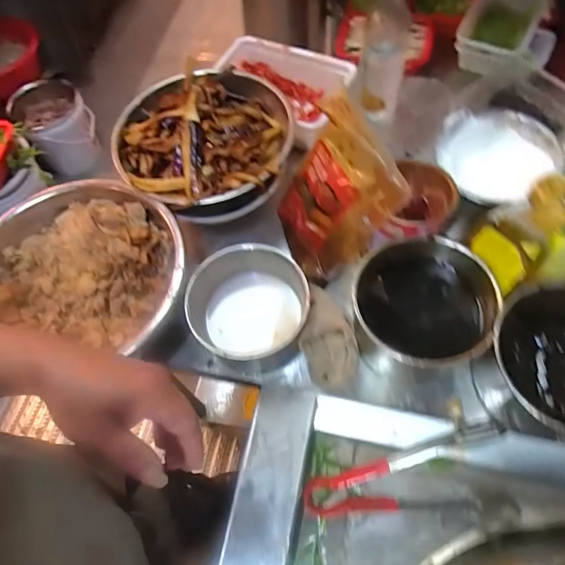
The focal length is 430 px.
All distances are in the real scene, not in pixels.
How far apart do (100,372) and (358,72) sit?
560 mm

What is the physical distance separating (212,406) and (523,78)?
92.7 centimetres

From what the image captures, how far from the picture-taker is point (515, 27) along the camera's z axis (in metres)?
1.35

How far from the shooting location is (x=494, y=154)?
59.4 cm

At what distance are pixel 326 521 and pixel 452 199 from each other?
39.6 centimetres

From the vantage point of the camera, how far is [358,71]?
644 mm

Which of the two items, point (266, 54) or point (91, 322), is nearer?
point (91, 322)

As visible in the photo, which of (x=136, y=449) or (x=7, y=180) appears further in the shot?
(x=7, y=180)

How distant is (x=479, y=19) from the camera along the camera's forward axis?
1381 mm

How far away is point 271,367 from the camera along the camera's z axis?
538mm

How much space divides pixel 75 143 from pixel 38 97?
0.599 feet

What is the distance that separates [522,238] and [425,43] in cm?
137.3

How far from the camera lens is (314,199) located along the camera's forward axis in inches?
21.62

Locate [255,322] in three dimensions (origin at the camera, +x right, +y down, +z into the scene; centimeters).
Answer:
(-3.7, 5.3, 57.5)

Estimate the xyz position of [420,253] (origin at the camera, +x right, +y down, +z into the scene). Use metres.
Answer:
(0.161, -0.033, 0.503)

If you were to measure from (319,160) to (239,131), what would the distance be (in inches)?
5.15

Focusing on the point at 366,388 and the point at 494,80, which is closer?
the point at 366,388

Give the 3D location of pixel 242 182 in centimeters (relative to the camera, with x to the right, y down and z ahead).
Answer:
(-5.1, -12.5, 54.1)

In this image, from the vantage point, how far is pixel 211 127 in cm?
56.8

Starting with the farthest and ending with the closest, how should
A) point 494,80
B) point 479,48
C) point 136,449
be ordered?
point 479,48, point 494,80, point 136,449

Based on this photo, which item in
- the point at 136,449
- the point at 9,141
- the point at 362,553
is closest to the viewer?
the point at 136,449

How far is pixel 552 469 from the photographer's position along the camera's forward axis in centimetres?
48.7

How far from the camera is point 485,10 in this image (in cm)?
134.6
